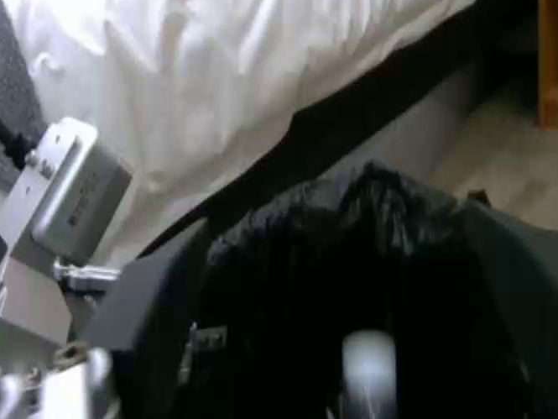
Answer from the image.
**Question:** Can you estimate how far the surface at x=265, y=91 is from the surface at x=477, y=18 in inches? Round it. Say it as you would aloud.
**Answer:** twenty-five inches

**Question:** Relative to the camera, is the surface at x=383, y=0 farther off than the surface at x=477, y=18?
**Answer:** no

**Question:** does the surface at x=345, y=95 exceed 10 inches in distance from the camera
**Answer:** yes

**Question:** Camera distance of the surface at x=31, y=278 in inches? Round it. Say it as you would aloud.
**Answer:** seven inches

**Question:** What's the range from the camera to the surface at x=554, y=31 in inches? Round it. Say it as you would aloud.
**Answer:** thirty-seven inches

